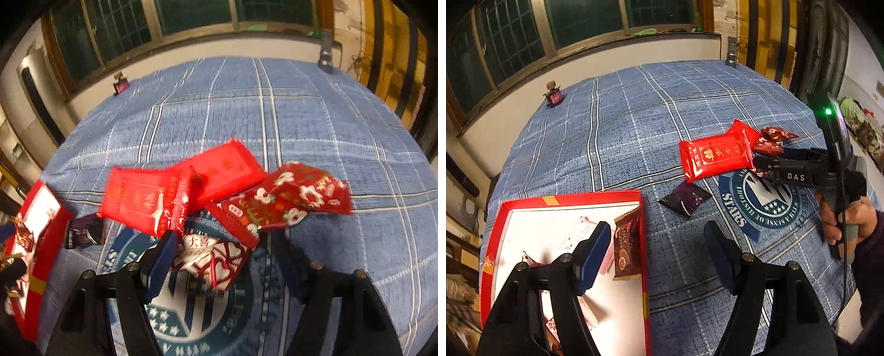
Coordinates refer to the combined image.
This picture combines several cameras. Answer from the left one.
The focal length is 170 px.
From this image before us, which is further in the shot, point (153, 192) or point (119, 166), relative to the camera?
point (119, 166)

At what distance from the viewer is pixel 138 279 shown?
6.5 centimetres

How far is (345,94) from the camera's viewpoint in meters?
0.21

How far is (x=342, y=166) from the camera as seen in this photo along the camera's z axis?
144mm

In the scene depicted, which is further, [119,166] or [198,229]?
[119,166]

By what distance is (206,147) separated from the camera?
183 millimetres

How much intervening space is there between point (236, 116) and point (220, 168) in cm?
8.7

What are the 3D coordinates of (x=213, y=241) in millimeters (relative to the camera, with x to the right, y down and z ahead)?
(-6, 35, 109)

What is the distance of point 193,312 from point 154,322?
0.113 feet

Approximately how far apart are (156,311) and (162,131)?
20.2 cm

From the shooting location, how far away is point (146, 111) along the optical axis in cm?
22.1

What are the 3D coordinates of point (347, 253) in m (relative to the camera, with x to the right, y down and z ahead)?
(0.099, 0.052, 0.100)

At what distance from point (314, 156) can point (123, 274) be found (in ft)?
0.61

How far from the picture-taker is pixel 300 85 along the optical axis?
201mm

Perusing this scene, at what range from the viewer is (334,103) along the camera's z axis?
184 mm

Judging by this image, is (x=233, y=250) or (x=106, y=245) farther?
(x=106, y=245)

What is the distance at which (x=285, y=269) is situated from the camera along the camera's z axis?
0.273 feet
